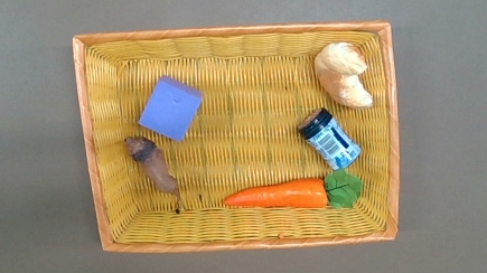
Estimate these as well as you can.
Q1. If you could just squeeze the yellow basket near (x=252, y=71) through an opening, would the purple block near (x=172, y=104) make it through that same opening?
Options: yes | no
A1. yes

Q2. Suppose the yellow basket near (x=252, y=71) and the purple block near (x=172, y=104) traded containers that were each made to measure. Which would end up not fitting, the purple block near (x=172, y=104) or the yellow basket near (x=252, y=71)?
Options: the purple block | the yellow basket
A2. the yellow basket

